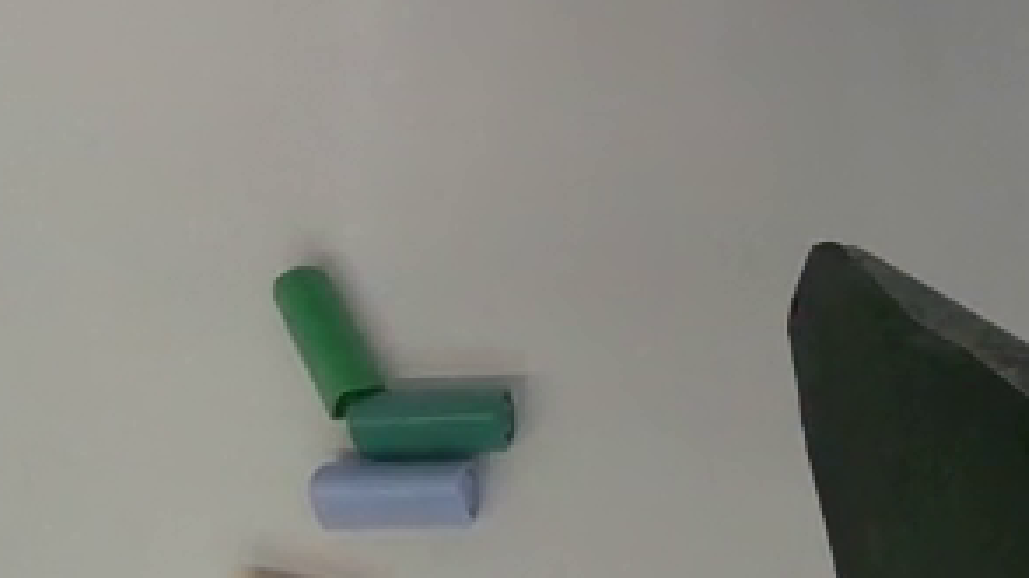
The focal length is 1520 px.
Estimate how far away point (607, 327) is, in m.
0.287
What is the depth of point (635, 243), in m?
0.292
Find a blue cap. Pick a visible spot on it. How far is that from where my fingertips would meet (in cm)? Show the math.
Where the fingertips would meet: at (363, 274), depth ≈ 14.9 cm
Blue cap: at (372, 495), depth ≈ 28.3 cm
Forward = object depth - fingertip depth = 28.3 - 14.9 = 13.4 cm
Right of the fingertips ≈ 0.0 cm
Down from the fingertips ≈ 5.7 cm
Total distance = √(forward² + right² + down²) = √(13.4² + 0.0² + 5.7²) = 14.6 cm
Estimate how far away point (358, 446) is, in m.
0.289
